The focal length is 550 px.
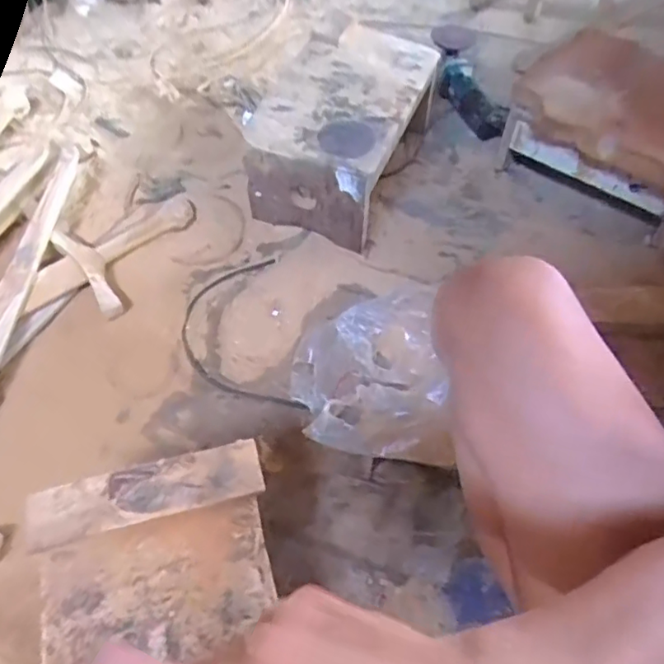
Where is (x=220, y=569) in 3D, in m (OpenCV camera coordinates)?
(-0.108, 0.231, 0.538)

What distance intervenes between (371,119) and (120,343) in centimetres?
53.2

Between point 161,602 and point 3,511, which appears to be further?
point 3,511

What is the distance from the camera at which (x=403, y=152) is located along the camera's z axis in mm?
1089

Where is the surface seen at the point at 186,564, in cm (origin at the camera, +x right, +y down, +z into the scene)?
(-14.3, 22.8, 54.3)

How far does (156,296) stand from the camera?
928 mm

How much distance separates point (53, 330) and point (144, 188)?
356 millimetres

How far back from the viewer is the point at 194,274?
97.5cm

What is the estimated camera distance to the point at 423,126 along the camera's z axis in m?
1.17

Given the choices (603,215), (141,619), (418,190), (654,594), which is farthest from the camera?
(418,190)

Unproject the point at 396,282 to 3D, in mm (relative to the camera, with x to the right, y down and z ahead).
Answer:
(113, -87, 967)

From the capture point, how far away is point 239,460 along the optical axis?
23.36 inches

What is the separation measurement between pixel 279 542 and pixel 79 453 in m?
0.32

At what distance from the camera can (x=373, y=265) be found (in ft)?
3.19

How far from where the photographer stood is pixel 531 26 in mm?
1288

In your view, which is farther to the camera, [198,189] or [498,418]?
[198,189]

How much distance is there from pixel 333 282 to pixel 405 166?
0.29m

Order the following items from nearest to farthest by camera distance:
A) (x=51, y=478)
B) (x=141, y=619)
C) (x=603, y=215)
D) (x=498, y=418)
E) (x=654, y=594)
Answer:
(x=654, y=594) → (x=498, y=418) → (x=141, y=619) → (x=51, y=478) → (x=603, y=215)

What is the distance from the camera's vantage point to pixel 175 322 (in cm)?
90.0

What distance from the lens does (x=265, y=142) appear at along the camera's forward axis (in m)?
0.88

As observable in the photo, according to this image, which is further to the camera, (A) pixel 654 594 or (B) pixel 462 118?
(B) pixel 462 118

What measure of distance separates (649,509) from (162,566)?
0.43m

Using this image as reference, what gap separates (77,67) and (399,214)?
0.85 metres
